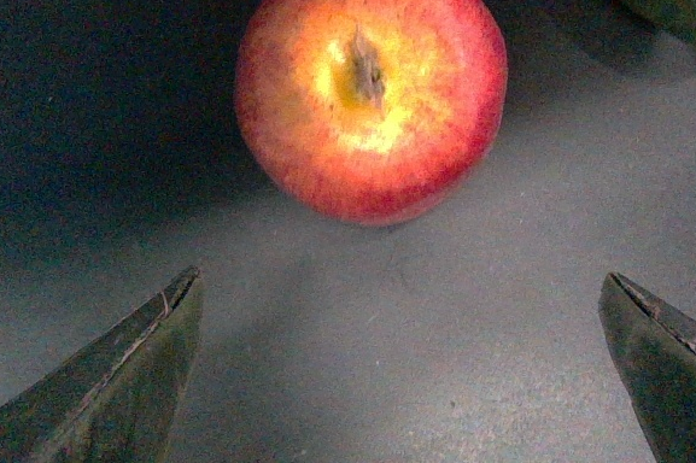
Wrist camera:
(1) Determine the displacement, expressed in the gripper frame, that brings the fingertips to the apple at (370, 68).
Solution: 0.6 cm left / 3.8 cm up / 2.9 cm forward
